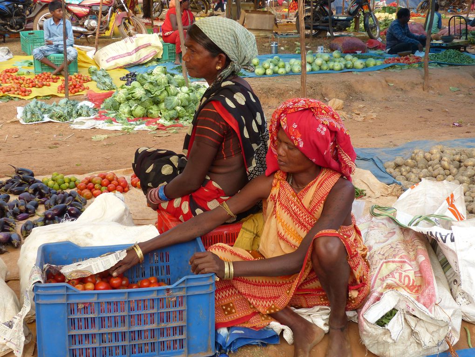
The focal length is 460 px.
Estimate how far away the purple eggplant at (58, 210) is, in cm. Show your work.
Opposite edges: (50, 209), (66, 209)
True span ~ 12.0 cm
Span in the image = 66 - 50 = 16 px
Depth = focal length * true span / span in the image = 460 * 12.0 / 16 = 345.0 cm
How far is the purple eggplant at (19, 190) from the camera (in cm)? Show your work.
Opposite edges: (9, 190), (27, 190)
True span ~ 14.7 cm
Span in the image = 27 - 9 = 18 px
Depth = focal length * true span / span in the image = 460 * 14.7 / 18 = 375.7 cm
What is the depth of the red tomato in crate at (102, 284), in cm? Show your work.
Opposite edges: (94, 288), (111, 287)
True span ~ 7.9 cm
Span in the image = sqrt((111 - 94)**2 + (288 - 287)**2) = 17 px
Depth = focal length * true span / span in the image = 460 * 7.9 / 17 = 213.8 cm
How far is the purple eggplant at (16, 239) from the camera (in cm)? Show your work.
Opposite edges: (15, 232), (15, 248)
True span ~ 10.2 cm
Span in the image = 248 - 232 = 16 px
Depth = focal length * true span / span in the image = 460 * 10.2 / 16 = 293.2 cm
